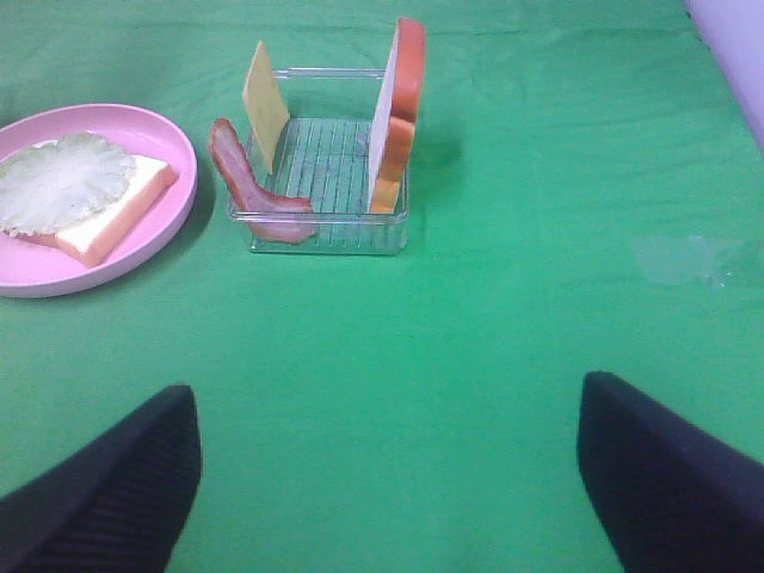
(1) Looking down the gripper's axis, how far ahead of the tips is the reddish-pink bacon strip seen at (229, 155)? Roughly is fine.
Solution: Roughly 33cm
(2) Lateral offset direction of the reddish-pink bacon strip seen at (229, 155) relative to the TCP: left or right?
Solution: Left
